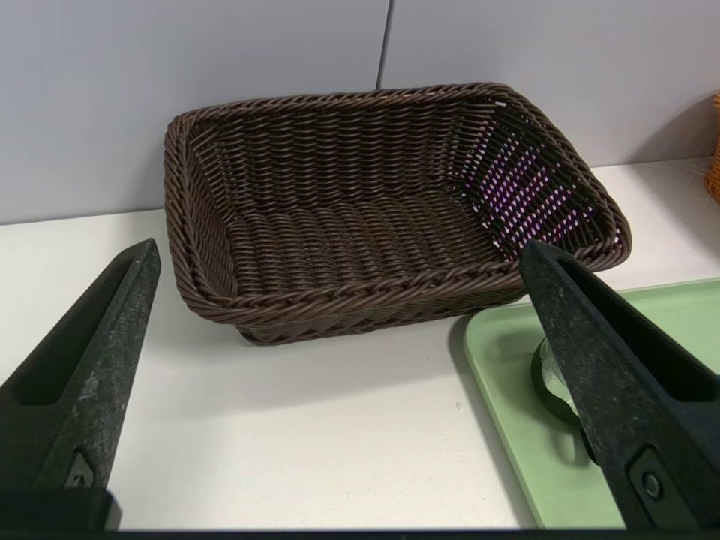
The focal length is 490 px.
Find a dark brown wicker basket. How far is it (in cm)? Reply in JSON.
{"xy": [391, 208], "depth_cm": 45.0}
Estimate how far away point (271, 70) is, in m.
0.371
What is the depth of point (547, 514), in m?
0.295
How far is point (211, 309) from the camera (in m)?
0.269
